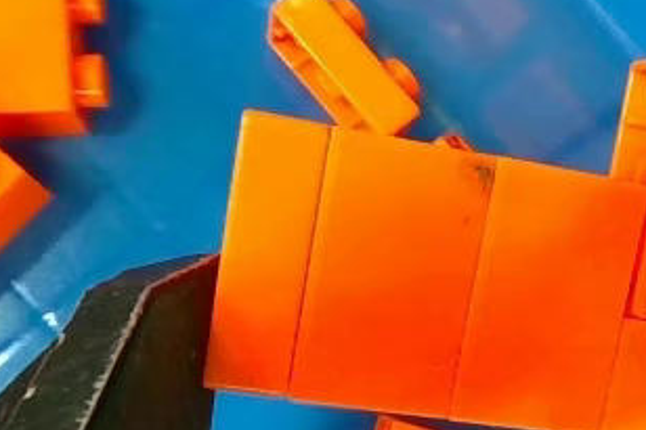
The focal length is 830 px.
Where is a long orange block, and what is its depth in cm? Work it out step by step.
Location: (565, 227)
Opposite edges: (525, 428), (574, 173)
Size in pixels = sqrt((574 - 525)^2 + (428 - 173)^2) = 260 px
True size ≈ 3.0 cm
Distance from the camera = focal length * true size / size in pixels = 830 * 3.0 / 260 = 9.6 cm
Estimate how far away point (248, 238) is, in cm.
9.2
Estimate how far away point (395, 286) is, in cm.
9.3
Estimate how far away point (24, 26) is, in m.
0.138
